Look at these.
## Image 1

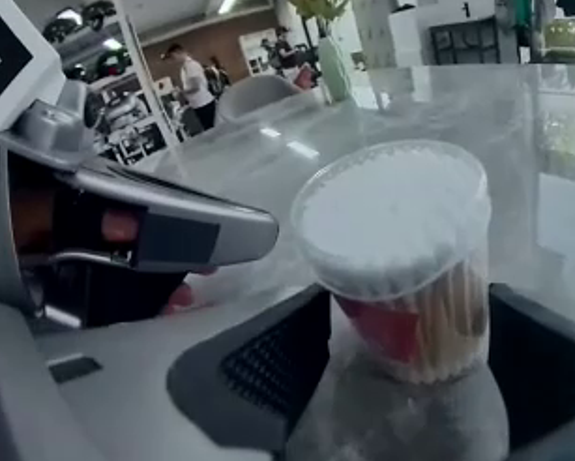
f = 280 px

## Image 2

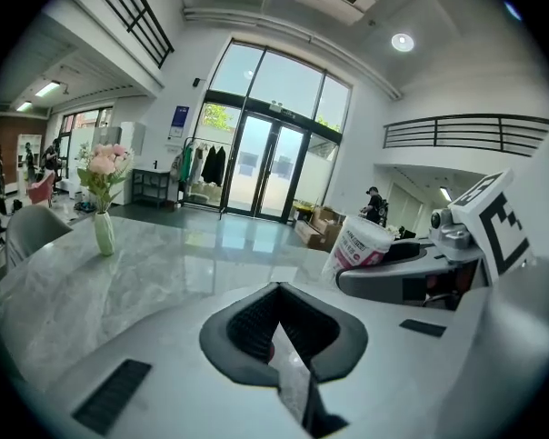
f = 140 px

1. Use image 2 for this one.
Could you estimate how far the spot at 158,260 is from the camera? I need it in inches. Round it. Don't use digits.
thirteen inches
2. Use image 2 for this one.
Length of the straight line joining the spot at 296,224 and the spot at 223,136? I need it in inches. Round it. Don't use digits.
one hundred three inches
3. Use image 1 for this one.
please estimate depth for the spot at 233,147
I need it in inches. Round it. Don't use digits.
nineteen inches
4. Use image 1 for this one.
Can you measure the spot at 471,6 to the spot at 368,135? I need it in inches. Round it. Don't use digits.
one hundred twenty-six inches
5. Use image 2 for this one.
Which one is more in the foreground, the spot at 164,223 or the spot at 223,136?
the spot at 164,223
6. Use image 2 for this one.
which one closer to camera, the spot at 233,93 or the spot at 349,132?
the spot at 233,93
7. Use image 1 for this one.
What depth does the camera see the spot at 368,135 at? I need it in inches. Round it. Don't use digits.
twelve inches
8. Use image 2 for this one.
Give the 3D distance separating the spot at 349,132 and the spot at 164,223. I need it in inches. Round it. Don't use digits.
one hundred seventy-four inches
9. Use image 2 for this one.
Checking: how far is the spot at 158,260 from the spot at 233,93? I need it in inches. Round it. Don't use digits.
one hundred forty-one inches
